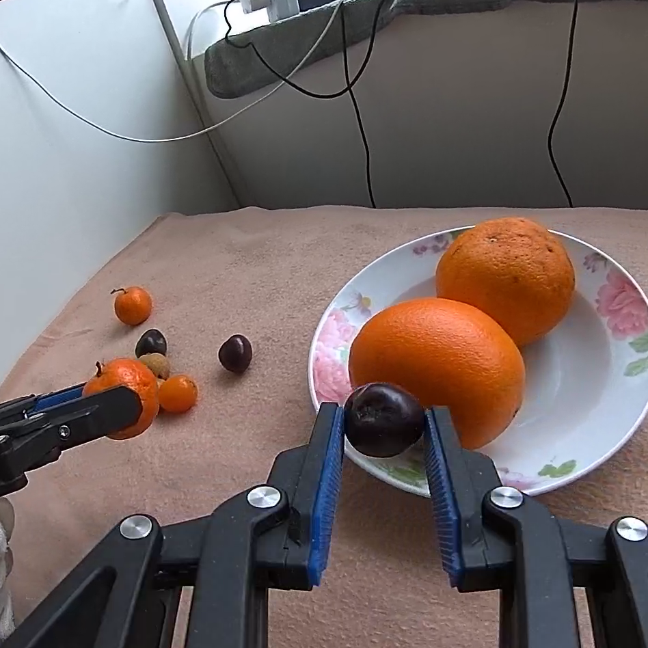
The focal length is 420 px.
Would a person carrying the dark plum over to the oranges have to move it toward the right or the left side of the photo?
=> right
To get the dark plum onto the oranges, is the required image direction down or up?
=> up
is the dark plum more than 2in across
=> nope
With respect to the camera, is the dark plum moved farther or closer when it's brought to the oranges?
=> farther
